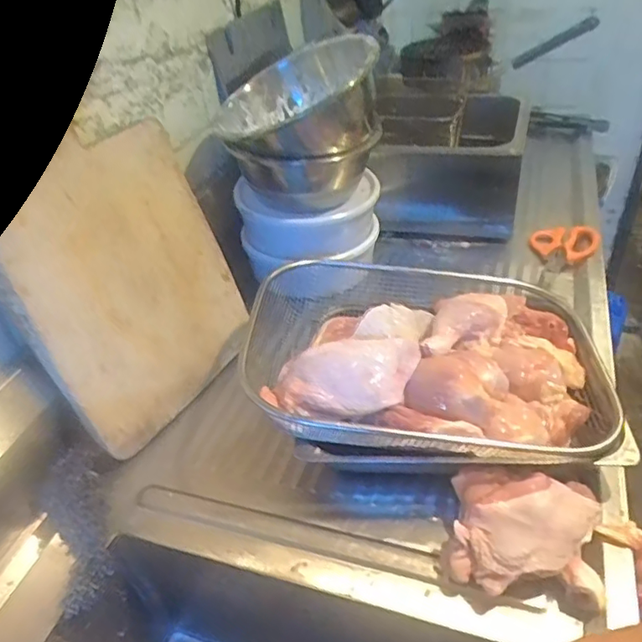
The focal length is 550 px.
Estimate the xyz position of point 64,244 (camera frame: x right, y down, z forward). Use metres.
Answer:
(-0.247, -0.074, 0.530)

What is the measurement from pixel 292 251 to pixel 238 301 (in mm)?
123

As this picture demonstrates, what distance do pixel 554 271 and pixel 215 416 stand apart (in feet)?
1.738

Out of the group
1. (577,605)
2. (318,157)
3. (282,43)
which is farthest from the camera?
(282,43)

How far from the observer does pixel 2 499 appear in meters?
0.544

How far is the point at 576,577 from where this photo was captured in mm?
447

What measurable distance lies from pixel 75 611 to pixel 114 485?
0.457 feet

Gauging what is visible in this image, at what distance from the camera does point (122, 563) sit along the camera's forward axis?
580mm

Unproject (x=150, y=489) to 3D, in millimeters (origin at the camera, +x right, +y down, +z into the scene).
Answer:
(-182, 180, 586)

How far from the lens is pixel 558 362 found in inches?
23.29

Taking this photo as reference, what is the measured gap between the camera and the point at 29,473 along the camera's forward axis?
1.835 feet

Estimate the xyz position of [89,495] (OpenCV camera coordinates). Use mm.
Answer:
(-226, 171, 536)

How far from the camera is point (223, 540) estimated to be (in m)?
0.534

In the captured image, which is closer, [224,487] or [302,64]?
[224,487]

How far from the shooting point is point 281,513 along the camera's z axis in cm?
54.8

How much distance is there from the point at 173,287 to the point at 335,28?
78.0cm

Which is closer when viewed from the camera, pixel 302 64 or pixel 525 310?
pixel 525 310

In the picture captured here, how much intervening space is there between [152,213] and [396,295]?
0.320m

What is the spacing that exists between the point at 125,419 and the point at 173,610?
223 millimetres

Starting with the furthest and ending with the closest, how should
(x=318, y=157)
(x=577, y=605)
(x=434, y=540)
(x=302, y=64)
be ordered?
(x=302, y=64), (x=318, y=157), (x=434, y=540), (x=577, y=605)

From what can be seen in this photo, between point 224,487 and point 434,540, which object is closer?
point 434,540

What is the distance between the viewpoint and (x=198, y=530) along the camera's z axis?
54.2 cm

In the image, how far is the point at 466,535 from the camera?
0.467 meters
